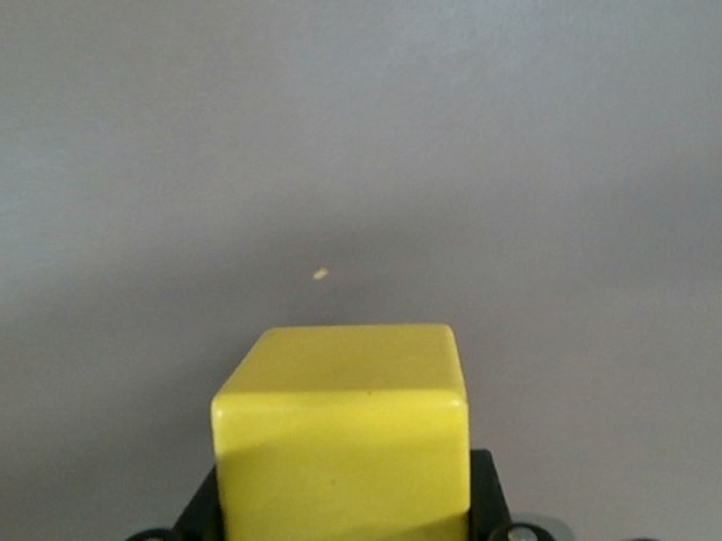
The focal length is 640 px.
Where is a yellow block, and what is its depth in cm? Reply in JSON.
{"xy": [339, 420], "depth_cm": 11.9}
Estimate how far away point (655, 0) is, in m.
0.285
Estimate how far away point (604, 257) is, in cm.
30.9
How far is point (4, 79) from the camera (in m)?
0.299
